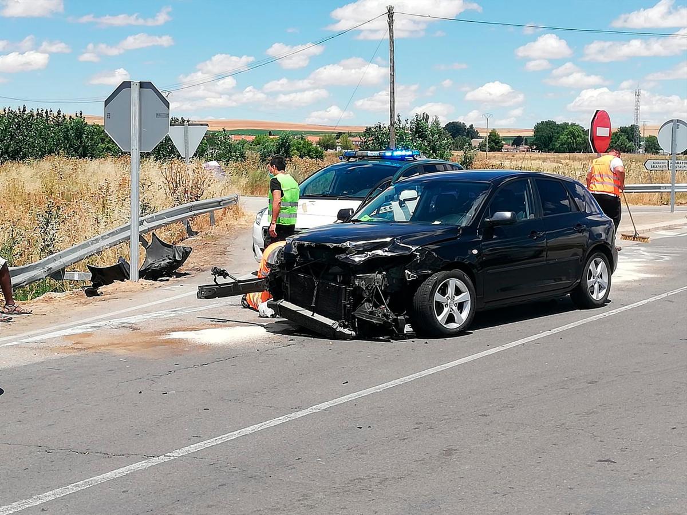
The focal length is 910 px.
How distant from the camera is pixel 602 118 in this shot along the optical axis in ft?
76.4

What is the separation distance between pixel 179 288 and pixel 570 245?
5732 millimetres

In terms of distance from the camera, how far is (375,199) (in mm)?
10781

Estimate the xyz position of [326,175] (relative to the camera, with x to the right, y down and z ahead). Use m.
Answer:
(-0.28, -1.35, 14.87)

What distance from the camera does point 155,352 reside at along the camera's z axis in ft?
28.7

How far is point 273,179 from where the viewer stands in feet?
39.5

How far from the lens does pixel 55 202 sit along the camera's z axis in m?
21.0

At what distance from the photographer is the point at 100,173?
29.0 meters

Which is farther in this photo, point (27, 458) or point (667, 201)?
point (667, 201)

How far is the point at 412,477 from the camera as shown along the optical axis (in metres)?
5.09

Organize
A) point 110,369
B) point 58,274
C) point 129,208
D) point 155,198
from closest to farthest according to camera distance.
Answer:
point 110,369 < point 58,274 < point 129,208 < point 155,198

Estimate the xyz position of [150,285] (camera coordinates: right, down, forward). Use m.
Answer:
(-2.87, 0.41, 13.52)

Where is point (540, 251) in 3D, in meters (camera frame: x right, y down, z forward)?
(2.21, -0.07, 10.17)

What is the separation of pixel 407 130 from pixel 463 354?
3214cm

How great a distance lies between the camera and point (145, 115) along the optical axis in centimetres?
1334

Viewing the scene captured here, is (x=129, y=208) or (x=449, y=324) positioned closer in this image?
(x=449, y=324)

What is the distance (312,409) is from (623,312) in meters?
5.49

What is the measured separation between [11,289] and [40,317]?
50cm

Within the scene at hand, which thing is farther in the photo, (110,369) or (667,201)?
(667,201)

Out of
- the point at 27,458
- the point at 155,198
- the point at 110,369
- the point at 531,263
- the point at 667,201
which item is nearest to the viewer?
the point at 27,458

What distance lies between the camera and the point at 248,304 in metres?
11.3

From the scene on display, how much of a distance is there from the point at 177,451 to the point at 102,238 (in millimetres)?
8944

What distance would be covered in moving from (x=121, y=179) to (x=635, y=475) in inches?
864
